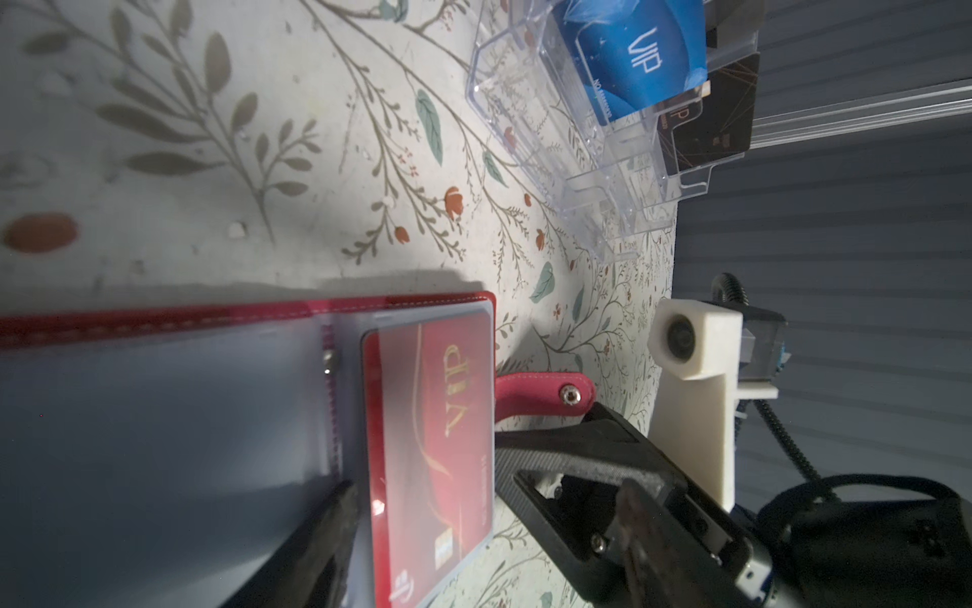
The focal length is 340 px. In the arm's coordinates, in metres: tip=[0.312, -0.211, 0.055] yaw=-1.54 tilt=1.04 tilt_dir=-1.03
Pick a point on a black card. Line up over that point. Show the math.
Black card: at (714, 138)
Where the gripper would land: (429, 474)
Gap right in the image ≈ 0.205 m
Gap up in the image ≈ 0.151 m
Image right, in the arm's axes = (cos(yaw), sin(yaw)) = (cos(-1.54), sin(-1.54)) = (0.031, -1.000)
Image up, in the arm's axes = (-sin(yaw), cos(yaw)) = (1.000, 0.031)
Move = gap right × image right + gap up × image up = 0.205 × (0.031, -1.000) + 0.151 × (1.000, 0.031) = (0.157, -0.200) m
Goal = tip + move = (0.312, -0.211) + (0.157, -0.200) = (0.469, -0.411) m
Length of the move = √(0.157² + (-0.200)²) = 0.254 m
Lined up before moving (within 0.02 m)? 0.254 ≥ 0.02, so no
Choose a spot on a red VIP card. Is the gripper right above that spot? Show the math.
Red VIP card: at (430, 372)
Where the gripper would land: (429, 474)
Gap right in the image ≈ 0.001 m
Gap up in the image ≈ 0.030 m
Image right, in the arm's axes = (cos(yaw), sin(yaw)) = (cos(-1.54), sin(-1.54)) = (0.031, -1.000)
Image up, in the arm's axes = (-sin(yaw), cos(yaw)) = (1.000, 0.031)
Move = gap right × image right + gap up × image up = 0.001 × (0.031, -1.000) + 0.030 × (1.000, 0.031) = (0.030, 0.000) m
Goal = tip + move = (0.312, -0.211) + (0.030, 0.000) = (0.342, -0.211) m
Length of the move = √(0.030² + 0.000²) = 0.030 m
Lined up (within 0.02 m)? 0.030 ≥ 0.02, so no
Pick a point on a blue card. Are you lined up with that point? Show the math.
Blue card: at (636, 43)
Where the gripper would land: (429, 474)
Gap right in the image ≈ 0.093 m
Gap up in the image ≈ 0.159 m
Image right, in the arm's axes = (cos(yaw), sin(yaw)) = (cos(-1.54), sin(-1.54)) = (0.031, -1.000)
Image up, in the arm's axes = (-sin(yaw), cos(yaw)) = (1.000, 0.031)
Move = gap right × image right + gap up × image up = 0.093 × (0.031, -1.000) + 0.159 × (1.000, 0.031) = (0.162, -0.088) m
Goal = tip + move = (0.312, -0.211) + (0.162, -0.088) = (0.474, -0.299) m
Length of the move = √(0.162² + (-0.088)²) = 0.184 m
Lined up (within 0.02 m)? 0.184 ≥ 0.02, so no
